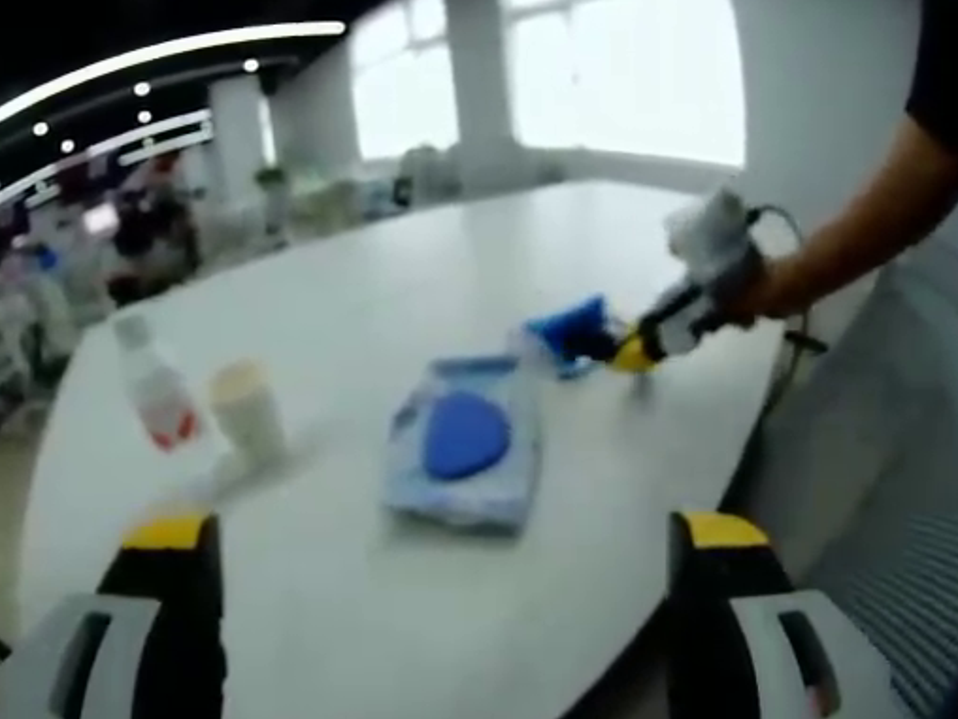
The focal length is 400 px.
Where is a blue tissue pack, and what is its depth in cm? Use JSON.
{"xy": [464, 468], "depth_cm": 31.0}
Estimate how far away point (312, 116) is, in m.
4.893
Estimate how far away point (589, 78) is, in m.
2.106
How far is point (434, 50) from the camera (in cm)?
294.5
